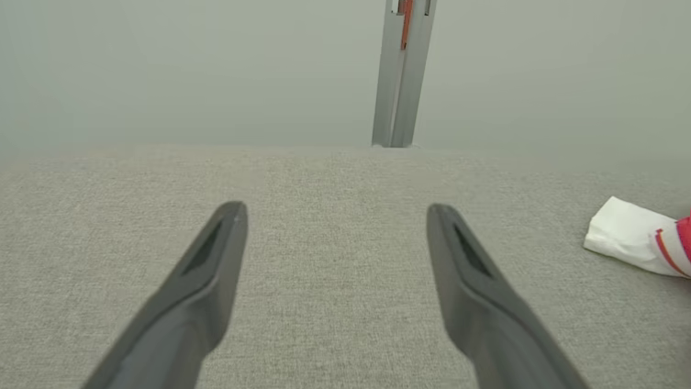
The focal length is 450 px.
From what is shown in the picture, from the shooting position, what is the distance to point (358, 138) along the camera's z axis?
0.802m

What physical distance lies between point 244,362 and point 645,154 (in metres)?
0.928

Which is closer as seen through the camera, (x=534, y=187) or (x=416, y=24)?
(x=534, y=187)

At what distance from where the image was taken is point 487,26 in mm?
732

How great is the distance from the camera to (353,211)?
35.6cm

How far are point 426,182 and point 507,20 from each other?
0.459 metres

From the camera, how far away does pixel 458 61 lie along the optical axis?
29.76 inches

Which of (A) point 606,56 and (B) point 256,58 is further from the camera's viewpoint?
(A) point 606,56

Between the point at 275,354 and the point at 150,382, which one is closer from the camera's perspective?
the point at 150,382

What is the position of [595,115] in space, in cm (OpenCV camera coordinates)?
(45.7, -14.6, 83.7)

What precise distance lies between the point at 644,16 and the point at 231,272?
0.900 m

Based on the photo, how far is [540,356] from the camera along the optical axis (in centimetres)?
6.8

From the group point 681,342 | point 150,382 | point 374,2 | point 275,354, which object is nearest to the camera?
point 150,382

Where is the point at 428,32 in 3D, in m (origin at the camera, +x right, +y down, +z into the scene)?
(0.132, -0.262, 0.726)

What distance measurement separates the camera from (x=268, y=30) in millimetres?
690

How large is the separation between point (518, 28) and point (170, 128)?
1.977 ft

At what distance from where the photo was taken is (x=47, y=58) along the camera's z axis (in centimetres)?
66.3

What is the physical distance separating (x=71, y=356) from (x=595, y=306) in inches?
11.98

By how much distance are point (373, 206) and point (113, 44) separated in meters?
0.546

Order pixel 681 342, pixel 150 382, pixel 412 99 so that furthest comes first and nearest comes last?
pixel 412 99
pixel 681 342
pixel 150 382

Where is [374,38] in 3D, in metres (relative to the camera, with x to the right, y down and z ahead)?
(0.046, -0.251, 0.718)

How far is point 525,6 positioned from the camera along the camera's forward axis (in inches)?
28.44

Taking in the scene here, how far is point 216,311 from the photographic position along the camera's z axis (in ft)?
0.270
